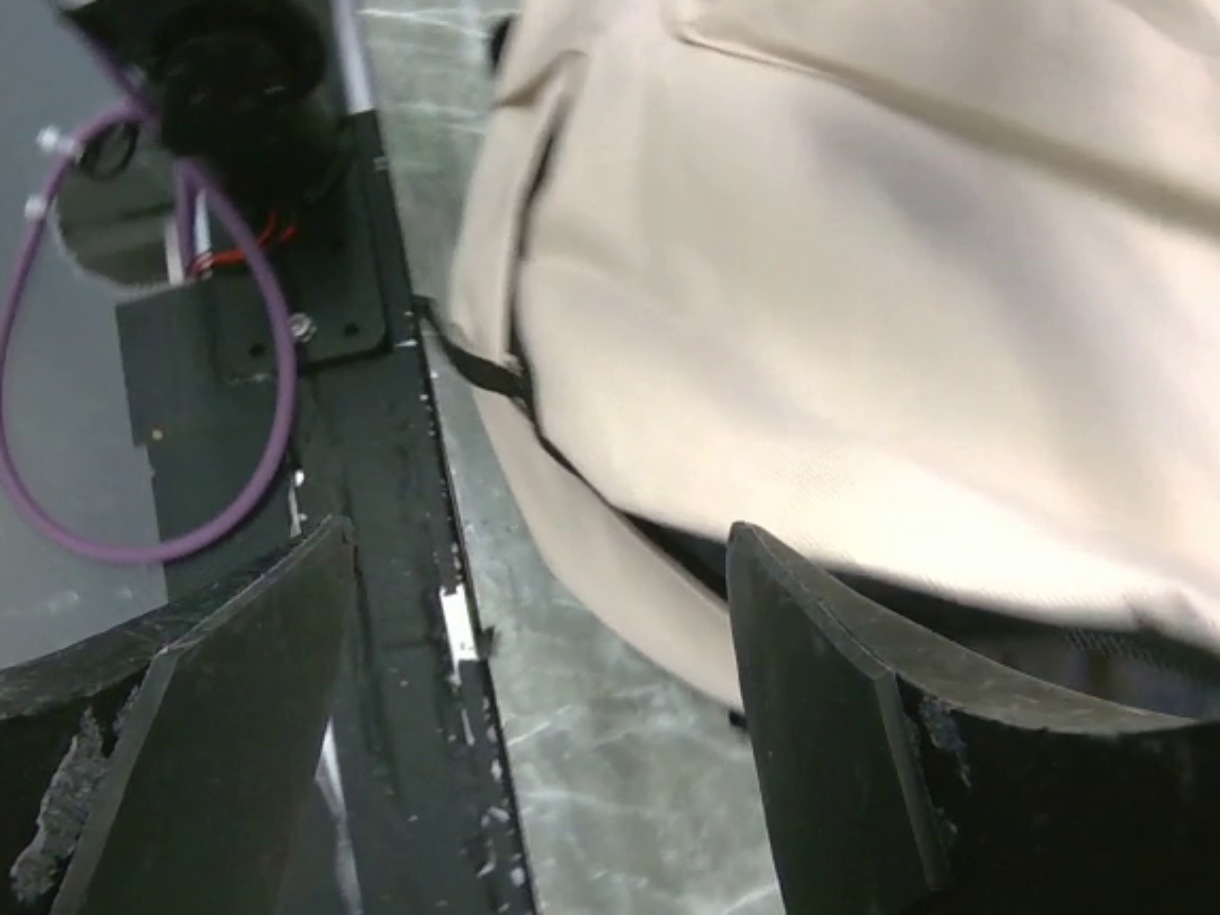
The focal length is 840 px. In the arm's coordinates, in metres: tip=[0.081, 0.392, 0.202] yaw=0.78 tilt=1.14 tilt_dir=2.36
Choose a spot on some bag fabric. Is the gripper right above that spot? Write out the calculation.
Bag fabric: at (843, 249)
Where the gripper would land: (575, 612)
Offset right in the picture ≈ 0.078 m
Offset up in the picture ≈ 0.089 m
Picture right, in the arm's axes = (cos(yaw), sin(yaw)) = (cos(0.78), sin(0.78)) = (0.711, 0.703)
Picture up, in the arm's axes = (-sin(yaw), cos(yaw)) = (-0.703, 0.711)
Move = offset right × picture right + offset up × picture up = 0.078 × (0.711, 0.703) + 0.089 × (-0.703, 0.711) = (-0.007, 0.118) m
New position = tip + move = (0.081, 0.392) + (-0.007, 0.118) = (0.074, 0.510) m
Length of the move = √((-0.007)² + 0.118²) = 0.118 m
Lined up (within 0.02 m)? 0.118 ≥ 0.02, so no
